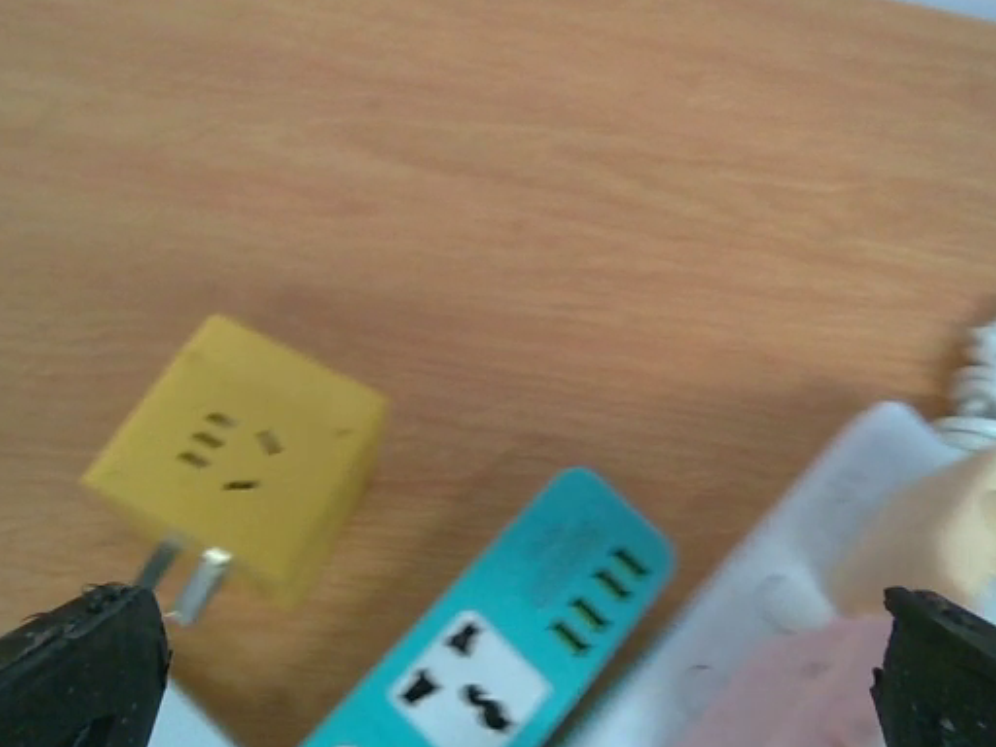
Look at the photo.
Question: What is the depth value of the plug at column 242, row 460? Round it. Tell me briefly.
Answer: It's roughly 8 in from the lens.

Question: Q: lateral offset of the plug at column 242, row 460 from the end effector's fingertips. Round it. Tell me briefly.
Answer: I'd say 3 in left.

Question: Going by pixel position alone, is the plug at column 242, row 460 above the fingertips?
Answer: Yes.

